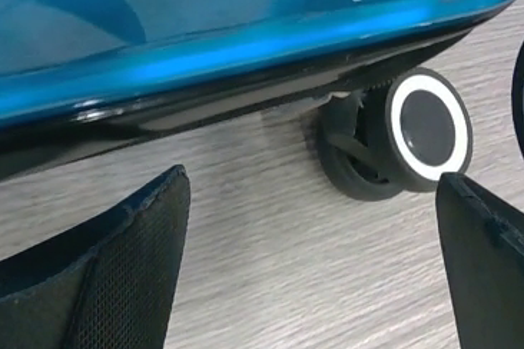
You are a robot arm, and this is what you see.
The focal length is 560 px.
Query: Is the small white-ringed wheel at [430, 128] right of the gripper or left of it? Answer in a sentence.
Result: Pretty sure it's right.
